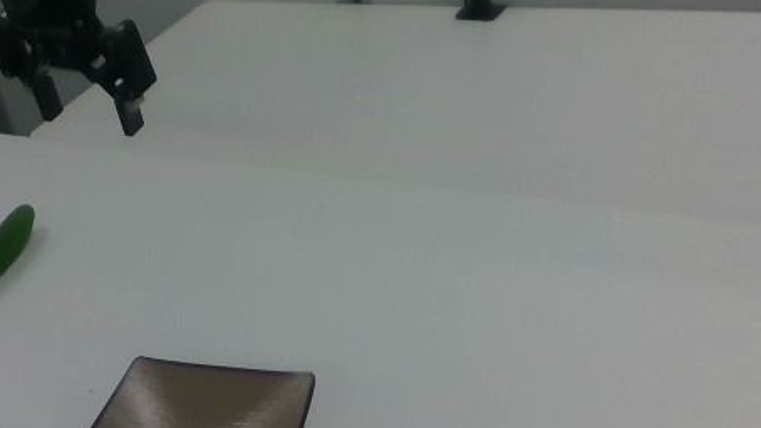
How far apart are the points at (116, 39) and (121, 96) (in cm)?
5.7
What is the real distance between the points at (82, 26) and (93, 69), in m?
0.038
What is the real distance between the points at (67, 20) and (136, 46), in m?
0.058
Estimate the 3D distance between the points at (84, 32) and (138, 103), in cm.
7.8
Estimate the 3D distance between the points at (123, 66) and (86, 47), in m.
0.037
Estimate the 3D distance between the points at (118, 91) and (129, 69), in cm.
3.0
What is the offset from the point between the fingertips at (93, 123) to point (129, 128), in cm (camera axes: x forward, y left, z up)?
-3.3, -3.7, -0.8
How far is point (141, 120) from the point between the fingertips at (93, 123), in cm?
5.7
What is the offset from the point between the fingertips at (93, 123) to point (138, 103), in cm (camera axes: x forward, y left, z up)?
-4.1, -4.6, 1.3
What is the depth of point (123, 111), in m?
0.864
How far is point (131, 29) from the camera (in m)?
0.823
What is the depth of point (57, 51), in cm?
84.0
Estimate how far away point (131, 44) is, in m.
0.825
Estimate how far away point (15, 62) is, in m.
0.907
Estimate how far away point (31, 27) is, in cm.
81.0
